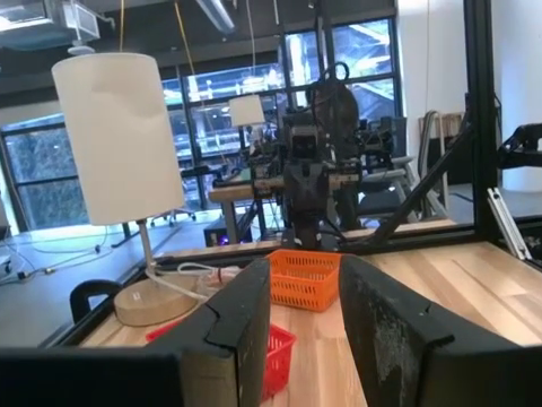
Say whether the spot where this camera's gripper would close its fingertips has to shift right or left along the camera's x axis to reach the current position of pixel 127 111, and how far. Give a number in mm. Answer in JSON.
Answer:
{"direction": "left", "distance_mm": 225}

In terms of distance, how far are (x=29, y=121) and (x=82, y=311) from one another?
15.913 feet

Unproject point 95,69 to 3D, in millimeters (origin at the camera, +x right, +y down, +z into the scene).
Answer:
(-246, -188, 514)

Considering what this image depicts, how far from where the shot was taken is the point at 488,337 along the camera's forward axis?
60mm

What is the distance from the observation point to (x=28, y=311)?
9.712ft

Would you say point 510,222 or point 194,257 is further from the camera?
point 194,257

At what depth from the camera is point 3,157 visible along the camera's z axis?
4.611m

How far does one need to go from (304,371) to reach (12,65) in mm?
5462

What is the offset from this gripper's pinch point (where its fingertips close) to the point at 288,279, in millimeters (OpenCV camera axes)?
(16, 96, 449)

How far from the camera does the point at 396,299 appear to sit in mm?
76

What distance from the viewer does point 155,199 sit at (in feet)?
1.895

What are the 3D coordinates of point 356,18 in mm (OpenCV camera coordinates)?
(951, -2057, 4061)

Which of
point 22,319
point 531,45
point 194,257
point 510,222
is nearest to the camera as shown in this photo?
point 510,222

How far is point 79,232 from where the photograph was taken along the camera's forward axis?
4783mm

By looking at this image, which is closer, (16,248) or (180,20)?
(180,20)

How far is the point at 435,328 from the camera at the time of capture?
0.063m

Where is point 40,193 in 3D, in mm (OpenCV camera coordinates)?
(-2979, -123, 4714)

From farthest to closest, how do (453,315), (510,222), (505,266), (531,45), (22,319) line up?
(531,45), (22,319), (510,222), (505,266), (453,315)

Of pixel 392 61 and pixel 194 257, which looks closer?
pixel 194 257

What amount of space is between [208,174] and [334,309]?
3886 mm

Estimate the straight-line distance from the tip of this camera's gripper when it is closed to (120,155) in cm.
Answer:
50.7

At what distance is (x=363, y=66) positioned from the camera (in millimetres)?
4130

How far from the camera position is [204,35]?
4.336 meters

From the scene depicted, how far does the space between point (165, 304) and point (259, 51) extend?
4224 mm

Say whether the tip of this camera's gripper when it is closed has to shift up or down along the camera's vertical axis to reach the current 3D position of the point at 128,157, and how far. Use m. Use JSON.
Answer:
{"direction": "up", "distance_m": 0.089}

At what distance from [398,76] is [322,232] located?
3.826m

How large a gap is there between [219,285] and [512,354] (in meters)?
0.688
